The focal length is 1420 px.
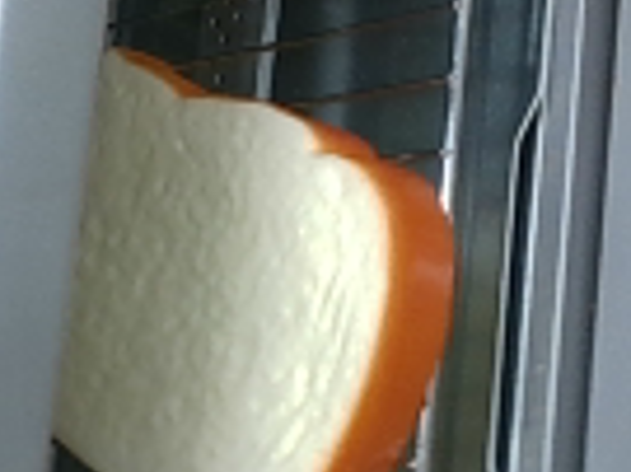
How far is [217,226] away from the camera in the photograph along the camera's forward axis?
0.35 metres

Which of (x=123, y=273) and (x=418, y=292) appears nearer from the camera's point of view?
(x=418, y=292)

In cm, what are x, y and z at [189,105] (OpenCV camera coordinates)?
(-3.2, -3.3, 36.3)

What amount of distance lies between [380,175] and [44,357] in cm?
9.4

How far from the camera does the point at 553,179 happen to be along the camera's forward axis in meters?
0.37

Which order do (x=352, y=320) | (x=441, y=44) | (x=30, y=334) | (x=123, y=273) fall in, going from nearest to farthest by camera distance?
(x=30, y=334), (x=352, y=320), (x=123, y=273), (x=441, y=44)

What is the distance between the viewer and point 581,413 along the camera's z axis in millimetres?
365

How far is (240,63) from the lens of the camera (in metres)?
0.47

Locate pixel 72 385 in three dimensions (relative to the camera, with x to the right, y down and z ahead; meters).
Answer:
(-0.063, 0.039, 0.368)

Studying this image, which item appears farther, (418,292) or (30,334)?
(418,292)

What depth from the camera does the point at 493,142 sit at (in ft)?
1.28

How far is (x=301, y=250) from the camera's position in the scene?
0.33 m

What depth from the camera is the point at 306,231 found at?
327mm

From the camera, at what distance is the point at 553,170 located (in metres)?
0.37

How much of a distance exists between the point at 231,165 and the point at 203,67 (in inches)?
5.35

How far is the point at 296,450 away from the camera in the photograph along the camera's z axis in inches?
12.41

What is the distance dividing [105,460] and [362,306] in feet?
0.28

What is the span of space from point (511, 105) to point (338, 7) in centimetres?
8.9

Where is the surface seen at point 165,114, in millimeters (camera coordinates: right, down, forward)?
(-39, -32, 369)

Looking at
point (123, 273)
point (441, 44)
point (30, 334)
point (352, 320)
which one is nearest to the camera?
point (30, 334)

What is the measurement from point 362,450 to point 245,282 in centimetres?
5.1

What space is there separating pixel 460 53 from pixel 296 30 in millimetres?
135
